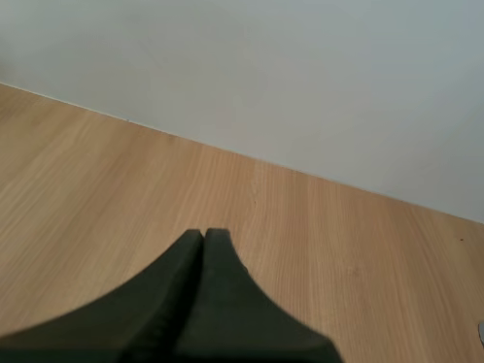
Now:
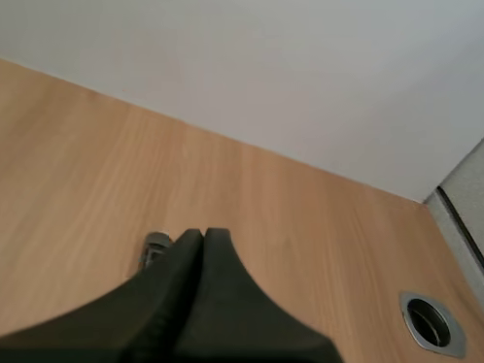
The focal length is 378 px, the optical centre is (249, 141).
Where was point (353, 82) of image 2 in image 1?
[411, 110]
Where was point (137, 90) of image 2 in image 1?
[208, 132]
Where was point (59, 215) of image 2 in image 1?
[150, 248]
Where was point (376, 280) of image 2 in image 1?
[451, 308]
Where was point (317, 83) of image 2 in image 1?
[375, 114]
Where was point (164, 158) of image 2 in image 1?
[235, 193]
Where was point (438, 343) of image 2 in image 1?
out of view
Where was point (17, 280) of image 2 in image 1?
hidden
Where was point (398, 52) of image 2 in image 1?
[456, 79]
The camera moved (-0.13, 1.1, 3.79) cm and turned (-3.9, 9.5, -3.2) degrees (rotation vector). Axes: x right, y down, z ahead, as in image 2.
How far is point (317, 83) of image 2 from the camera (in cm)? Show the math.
In image 1: (375, 114)
Lens distortion: small
Without the rotation = (375, 114) rotated by (3.9, -9.5, 3.2) degrees = (311, 95)
Parallax in y = 95 − 83 = 12 px
Pixels from centre = 95 − 141 = -46 px
Depth = (focal length × move down − pixels from centre × move ahead) ÷ parallax = (378 × 1.1 − (-46) × 3.79) ÷ 12 = (415.8 − (-174.34)) ÷ 12 = 590.14 ÷ 12 = 49.2 cm
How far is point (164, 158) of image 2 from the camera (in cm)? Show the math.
In image 1: (235, 193)
Lens distortion: small
Without the rotation = (235, 193) rotated by (3.9, -9.5, 3.2) degrees = (169, 165)
Parallax in y = 165 − 158 = 7 px, too small to triangulate
Depth by eye ≈ 45.8 cm
